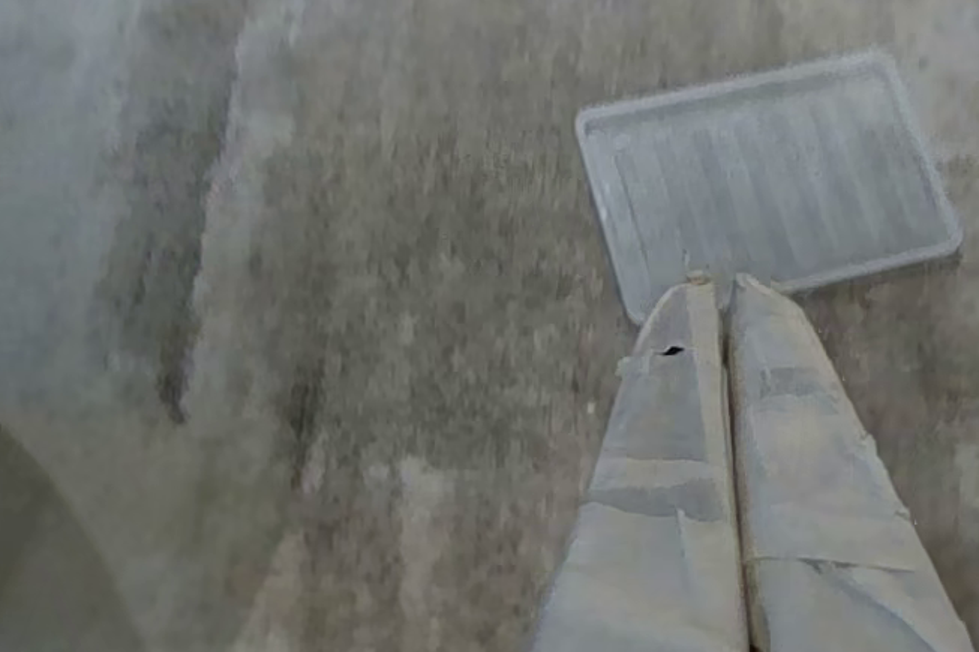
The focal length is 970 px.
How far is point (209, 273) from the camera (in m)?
0.723
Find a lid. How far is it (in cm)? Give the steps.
Pixel: (768, 173)
Endpoints: (600, 220), (928, 151)
Apparent span = sqrt((928 - 600)**2 + (220 - 151)**2) = 335 px
True span ~ 27.5 cm
Distance from the camera = focal length * true span / apparent span = 970 * 27.5 / 335 = 79.6 cm
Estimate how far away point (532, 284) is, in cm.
73.5
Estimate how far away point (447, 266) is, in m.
0.736
